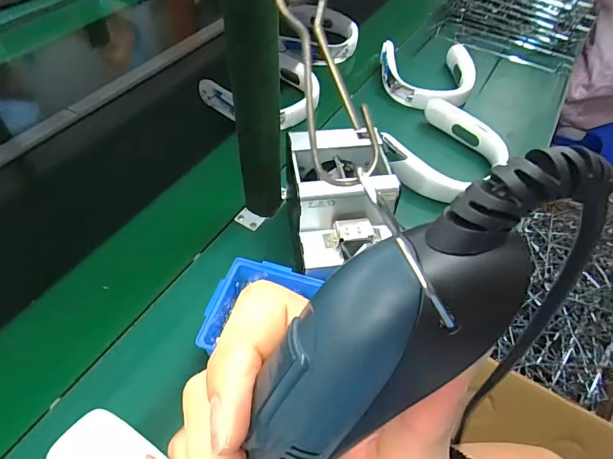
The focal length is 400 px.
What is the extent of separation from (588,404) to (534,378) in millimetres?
141

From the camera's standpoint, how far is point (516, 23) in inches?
43.31

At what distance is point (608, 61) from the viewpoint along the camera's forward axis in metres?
1.308

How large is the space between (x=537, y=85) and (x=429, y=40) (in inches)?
11.50

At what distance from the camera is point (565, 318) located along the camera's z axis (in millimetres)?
1132

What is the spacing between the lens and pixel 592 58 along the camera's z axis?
1.325 metres

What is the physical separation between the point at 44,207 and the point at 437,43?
1325 mm

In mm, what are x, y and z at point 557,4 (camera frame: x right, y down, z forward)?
(632, -569, 1021)

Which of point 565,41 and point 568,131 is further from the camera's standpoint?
point 568,131

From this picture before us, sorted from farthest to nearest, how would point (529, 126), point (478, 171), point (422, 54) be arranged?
point (422, 54) → point (529, 126) → point (478, 171)

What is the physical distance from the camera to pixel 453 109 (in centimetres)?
77.3

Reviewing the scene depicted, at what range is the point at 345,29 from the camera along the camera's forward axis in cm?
106.6

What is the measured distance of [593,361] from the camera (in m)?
1.110

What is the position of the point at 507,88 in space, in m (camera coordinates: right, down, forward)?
(0.484, -0.340, 0.974)

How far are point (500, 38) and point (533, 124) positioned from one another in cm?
34.9

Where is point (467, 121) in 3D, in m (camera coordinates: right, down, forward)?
(0.302, -0.204, 0.760)

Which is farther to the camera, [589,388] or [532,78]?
[589,388]

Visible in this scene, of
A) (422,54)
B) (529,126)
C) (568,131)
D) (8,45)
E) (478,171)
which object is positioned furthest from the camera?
(568,131)

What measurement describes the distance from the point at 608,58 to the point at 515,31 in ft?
1.479

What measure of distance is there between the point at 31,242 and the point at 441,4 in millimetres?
1492

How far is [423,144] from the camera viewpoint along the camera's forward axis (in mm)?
868

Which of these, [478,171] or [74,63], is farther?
[74,63]

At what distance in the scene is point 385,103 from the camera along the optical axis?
0.912 m
